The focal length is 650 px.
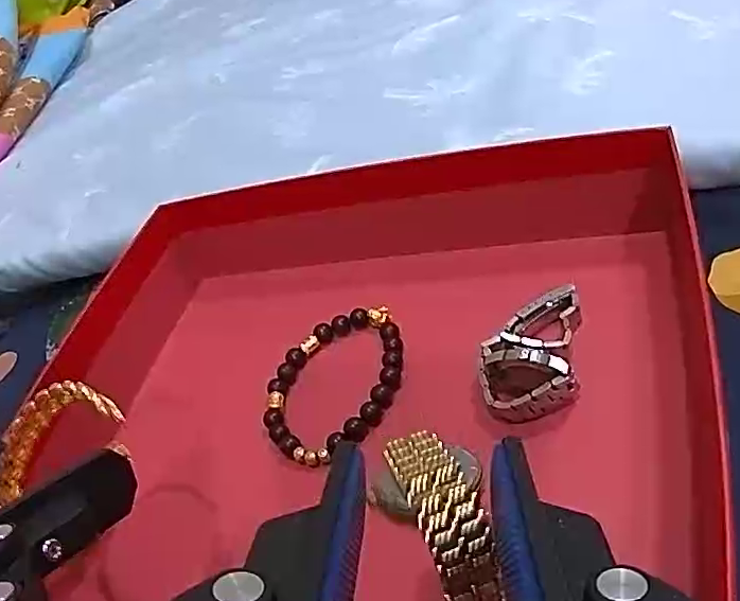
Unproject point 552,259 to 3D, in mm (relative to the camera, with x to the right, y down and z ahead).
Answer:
(74, -17, 259)

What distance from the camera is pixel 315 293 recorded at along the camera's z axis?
11.70 inches

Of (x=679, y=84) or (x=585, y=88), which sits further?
(x=585, y=88)

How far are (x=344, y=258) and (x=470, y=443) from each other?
0.120 meters

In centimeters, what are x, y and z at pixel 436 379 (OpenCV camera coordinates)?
(2.4, 2.9, 23.8)

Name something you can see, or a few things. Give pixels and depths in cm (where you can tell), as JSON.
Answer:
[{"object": "gold watch", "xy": [457, 533], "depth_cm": 12.0}, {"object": "dark beaded bracelet", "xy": [390, 352]}, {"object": "red tray", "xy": [415, 177], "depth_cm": 26.5}, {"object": "folded silver watch", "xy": [529, 358], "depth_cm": 20.3}]

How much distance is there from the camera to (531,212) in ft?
0.856

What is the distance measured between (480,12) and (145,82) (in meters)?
0.292

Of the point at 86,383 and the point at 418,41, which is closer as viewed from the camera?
the point at 86,383

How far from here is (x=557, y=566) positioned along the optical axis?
0.083 m

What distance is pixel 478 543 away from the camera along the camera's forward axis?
11.9cm

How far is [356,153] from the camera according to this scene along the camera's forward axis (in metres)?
0.313

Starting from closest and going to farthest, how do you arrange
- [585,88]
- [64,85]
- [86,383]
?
1. [86,383]
2. [585,88]
3. [64,85]

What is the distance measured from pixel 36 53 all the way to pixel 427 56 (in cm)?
53.8

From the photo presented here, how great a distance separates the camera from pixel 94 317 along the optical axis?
10.73 inches

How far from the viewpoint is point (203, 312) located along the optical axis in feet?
1.045

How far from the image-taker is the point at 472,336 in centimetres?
24.7
